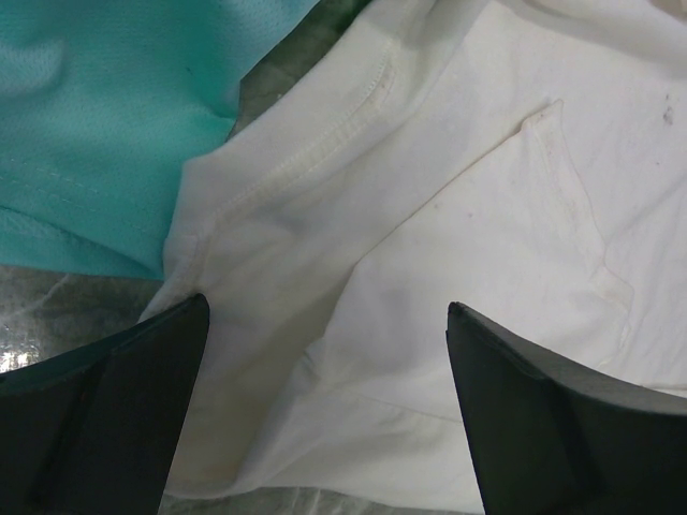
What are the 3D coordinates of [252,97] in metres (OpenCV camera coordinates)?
(-0.033, -0.061, 0.156)

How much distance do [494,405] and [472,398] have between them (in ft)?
0.058

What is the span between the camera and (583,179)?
0.846 feet

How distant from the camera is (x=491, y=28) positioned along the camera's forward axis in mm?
205

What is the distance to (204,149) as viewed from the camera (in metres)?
0.146

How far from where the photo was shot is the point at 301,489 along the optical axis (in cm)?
18.8

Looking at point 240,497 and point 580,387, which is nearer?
point 580,387

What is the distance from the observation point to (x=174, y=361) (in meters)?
0.121

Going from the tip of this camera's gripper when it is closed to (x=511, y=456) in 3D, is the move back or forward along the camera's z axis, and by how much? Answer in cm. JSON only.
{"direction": "back", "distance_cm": 5.7}

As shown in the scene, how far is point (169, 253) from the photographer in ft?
0.460

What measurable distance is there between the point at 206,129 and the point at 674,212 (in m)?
0.350

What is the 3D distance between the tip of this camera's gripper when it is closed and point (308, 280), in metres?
0.029

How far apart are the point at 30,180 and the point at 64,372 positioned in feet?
0.235

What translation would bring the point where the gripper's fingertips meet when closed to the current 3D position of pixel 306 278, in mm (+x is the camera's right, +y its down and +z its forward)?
(-9, -10, 26)

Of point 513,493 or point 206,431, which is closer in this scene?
point 513,493

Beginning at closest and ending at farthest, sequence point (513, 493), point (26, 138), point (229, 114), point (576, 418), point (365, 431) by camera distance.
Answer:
point (576, 418) → point (513, 493) → point (26, 138) → point (229, 114) → point (365, 431)

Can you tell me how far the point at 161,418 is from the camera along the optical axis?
0.114m

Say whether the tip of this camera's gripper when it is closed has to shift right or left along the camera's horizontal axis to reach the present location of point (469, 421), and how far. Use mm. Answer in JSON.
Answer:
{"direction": "right", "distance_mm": 43}

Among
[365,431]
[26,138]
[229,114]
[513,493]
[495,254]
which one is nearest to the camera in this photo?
[513,493]

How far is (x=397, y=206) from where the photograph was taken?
0.193 metres

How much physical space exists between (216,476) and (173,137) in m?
0.131

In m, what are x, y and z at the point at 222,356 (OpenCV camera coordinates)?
(-0.046, 0.037, 0.163)

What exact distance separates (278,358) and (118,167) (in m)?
0.093

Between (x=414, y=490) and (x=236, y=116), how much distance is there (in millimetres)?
202

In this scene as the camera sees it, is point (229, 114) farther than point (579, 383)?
Yes

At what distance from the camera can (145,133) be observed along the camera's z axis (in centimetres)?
13.5

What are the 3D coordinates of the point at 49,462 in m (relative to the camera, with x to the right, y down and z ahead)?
(-0.050, 0.035, 0.071)
